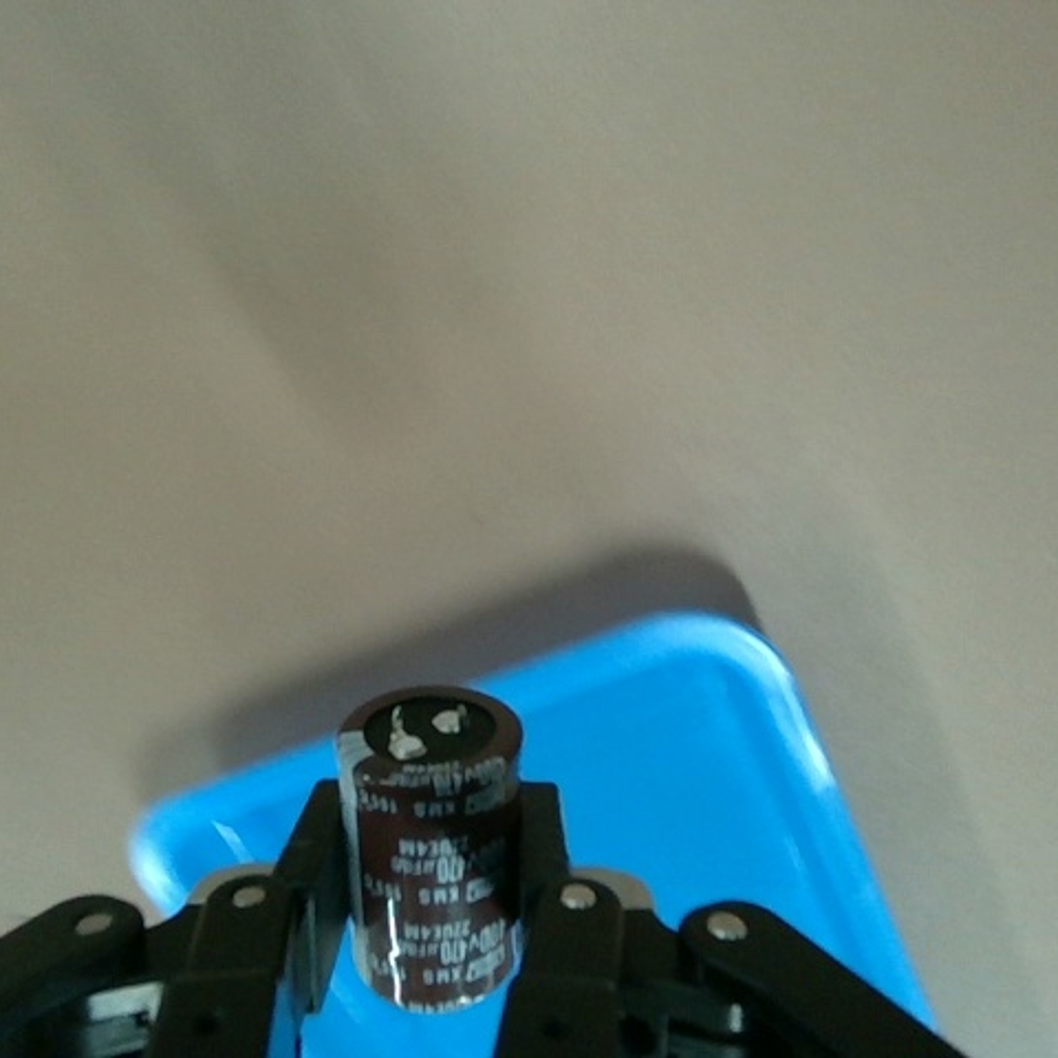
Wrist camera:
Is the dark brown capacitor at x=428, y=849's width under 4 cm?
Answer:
Yes.
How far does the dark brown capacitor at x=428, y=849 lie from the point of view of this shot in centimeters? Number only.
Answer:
12.8
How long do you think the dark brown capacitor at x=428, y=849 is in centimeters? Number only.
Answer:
5.1
